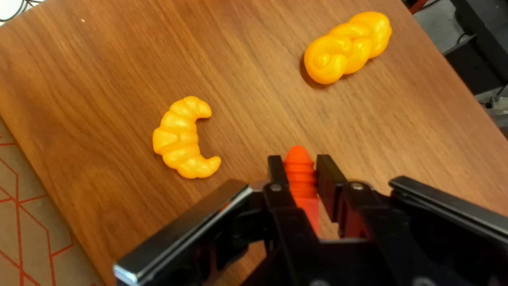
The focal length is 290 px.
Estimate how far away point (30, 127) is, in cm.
23.7
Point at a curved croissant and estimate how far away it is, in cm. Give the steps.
Location: (175, 135)
Endpoints: (177, 101), (191, 178)
Size in pixels = sqrt((191 - 177)^2 + (178 - 101)^2) = 78 px
True size: about 6.1 cm
Depth = focal length * true size / size in pixels = 290 * 6.1 / 78 = 22.7 cm
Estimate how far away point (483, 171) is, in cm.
25.2
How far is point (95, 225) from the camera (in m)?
0.231
